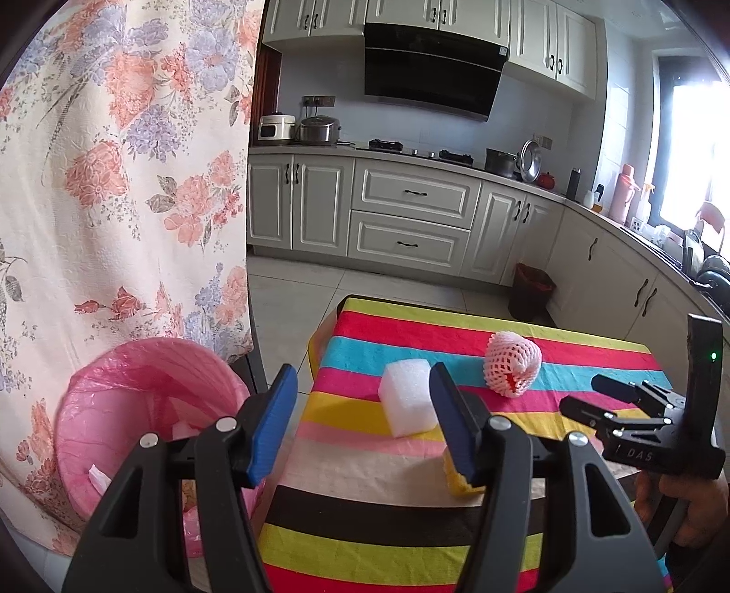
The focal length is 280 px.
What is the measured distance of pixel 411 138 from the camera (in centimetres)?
179.2

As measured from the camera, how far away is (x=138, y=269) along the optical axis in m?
0.254

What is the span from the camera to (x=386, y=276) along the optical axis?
6.130 feet

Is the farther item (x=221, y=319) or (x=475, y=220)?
(x=475, y=220)

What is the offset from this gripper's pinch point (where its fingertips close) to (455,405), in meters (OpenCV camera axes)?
(0.033, 0.002, -0.040)

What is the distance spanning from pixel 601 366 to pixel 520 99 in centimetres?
205.6

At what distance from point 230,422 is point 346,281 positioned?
170.8 cm

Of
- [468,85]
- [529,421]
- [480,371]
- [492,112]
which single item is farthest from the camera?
[492,112]

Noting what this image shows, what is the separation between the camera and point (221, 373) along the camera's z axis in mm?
258

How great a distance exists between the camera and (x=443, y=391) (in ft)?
0.339

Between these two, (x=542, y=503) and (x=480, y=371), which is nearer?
(x=542, y=503)

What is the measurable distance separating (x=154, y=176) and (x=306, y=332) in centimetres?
113.0

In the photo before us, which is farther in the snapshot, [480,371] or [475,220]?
[475,220]

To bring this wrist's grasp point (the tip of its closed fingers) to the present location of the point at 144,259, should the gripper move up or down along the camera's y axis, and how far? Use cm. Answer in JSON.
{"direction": "up", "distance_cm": 8.5}

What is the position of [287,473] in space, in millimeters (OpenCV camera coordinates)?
(-76, 176, 241)

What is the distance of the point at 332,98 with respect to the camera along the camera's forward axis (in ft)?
5.630

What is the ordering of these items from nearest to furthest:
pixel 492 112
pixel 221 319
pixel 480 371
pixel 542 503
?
pixel 542 503, pixel 480 371, pixel 221 319, pixel 492 112

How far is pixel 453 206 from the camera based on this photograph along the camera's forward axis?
1529mm

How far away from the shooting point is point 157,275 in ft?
1.020

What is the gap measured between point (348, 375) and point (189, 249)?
1.022ft

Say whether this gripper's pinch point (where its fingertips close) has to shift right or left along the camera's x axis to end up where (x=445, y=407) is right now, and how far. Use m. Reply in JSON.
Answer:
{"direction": "right", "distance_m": 0.031}

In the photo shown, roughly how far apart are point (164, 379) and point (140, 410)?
0.069m

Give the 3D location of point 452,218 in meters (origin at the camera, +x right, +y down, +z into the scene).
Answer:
(0.534, -0.488, 1.565)

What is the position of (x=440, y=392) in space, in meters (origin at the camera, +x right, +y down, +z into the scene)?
(0.031, 0.037, 0.107)

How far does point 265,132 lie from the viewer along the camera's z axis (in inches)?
61.34

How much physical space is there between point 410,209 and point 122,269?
5.076 feet

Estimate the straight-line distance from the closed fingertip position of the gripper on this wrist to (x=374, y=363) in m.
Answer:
0.261
